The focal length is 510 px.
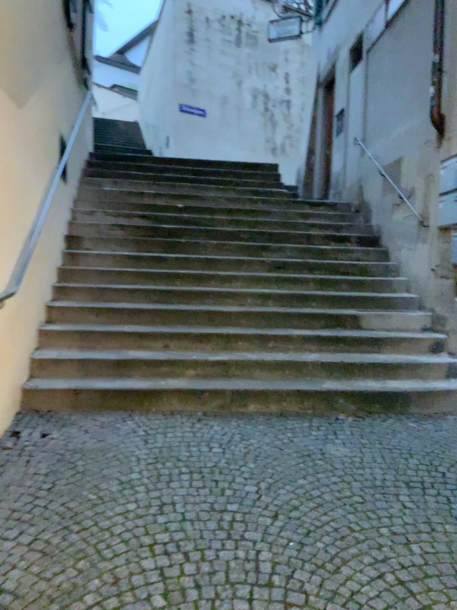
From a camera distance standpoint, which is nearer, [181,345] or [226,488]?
[226,488]

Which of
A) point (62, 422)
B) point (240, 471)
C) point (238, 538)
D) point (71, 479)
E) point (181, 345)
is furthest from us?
point (181, 345)

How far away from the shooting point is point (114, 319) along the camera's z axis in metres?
4.39

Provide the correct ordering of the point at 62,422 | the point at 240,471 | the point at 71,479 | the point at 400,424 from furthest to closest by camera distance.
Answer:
the point at 400,424
the point at 62,422
the point at 240,471
the point at 71,479

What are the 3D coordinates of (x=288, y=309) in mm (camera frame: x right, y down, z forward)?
(569, 108, 4770)

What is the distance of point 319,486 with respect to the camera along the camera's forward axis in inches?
103

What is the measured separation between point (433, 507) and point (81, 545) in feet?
5.35

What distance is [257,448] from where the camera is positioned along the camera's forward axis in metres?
3.08

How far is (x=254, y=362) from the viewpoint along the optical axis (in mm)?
4117

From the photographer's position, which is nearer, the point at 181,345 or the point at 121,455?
the point at 121,455

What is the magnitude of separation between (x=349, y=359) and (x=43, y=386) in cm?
241

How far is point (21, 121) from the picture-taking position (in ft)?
9.38

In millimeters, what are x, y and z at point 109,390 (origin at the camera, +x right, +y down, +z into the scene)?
(-877, 686, 3760)

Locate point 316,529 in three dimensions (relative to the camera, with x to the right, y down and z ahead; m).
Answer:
(0.39, 1.01, 2.22)

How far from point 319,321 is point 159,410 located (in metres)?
1.76

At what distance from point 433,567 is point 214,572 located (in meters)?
0.87

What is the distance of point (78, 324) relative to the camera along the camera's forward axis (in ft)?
14.0

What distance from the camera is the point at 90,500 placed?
2.33 meters

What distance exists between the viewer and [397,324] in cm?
462

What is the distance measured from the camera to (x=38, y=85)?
334 cm

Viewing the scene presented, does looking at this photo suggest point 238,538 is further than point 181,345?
No

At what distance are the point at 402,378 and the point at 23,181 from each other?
3.13m

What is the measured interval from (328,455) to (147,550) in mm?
1372
